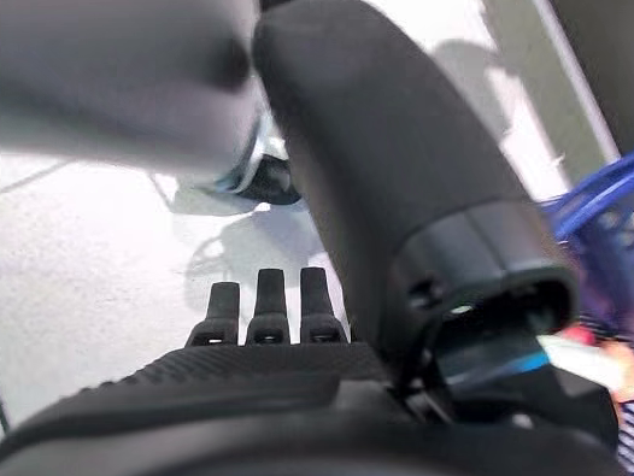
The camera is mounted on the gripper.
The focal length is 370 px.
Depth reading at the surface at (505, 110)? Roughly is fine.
Around 570 mm.
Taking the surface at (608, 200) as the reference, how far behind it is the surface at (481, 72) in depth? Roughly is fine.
Around 314 mm.
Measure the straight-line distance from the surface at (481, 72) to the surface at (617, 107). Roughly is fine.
Around 208 mm.
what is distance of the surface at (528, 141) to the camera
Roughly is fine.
Around 580 mm.
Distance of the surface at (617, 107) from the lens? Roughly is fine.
Around 556 mm.
